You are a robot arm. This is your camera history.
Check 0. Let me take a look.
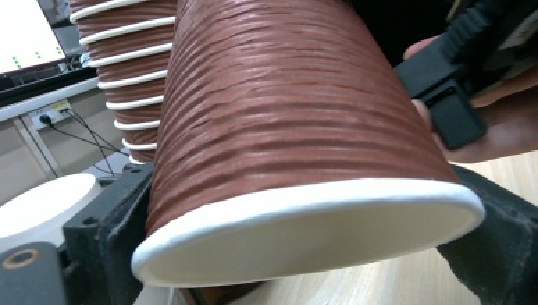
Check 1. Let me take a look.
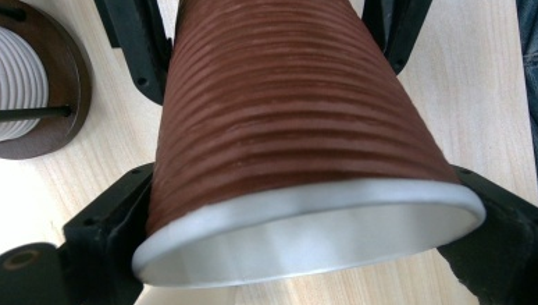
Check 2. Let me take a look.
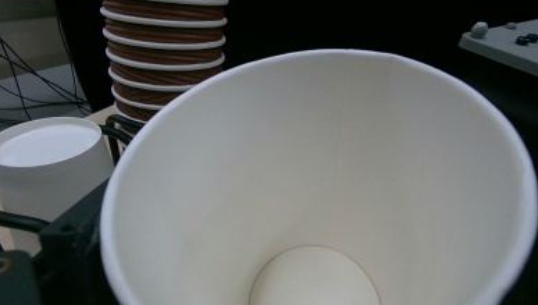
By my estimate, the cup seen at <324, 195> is 4.9 in from the camera.
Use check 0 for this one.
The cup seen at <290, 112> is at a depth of 2.1 in.
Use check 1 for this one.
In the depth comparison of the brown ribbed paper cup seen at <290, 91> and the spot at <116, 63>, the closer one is the brown ribbed paper cup seen at <290, 91>.
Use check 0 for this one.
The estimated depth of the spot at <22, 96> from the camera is 35.2 in.
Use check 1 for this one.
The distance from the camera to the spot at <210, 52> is 2.6 in.
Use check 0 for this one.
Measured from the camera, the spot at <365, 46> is 2.9 in away.
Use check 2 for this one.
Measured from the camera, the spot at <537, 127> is 4.6 in away.
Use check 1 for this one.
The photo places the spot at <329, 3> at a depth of 3.2 in.
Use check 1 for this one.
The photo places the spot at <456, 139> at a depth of 8.1 in.
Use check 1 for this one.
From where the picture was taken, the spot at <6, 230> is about 9.3 in away.
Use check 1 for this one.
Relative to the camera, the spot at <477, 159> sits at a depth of 8.2 in.
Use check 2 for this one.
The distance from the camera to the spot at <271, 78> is 3.8 in.
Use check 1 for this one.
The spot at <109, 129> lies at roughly 8.5 in from the camera.
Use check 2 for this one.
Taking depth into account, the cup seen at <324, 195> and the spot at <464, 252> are 2.4 in apart.
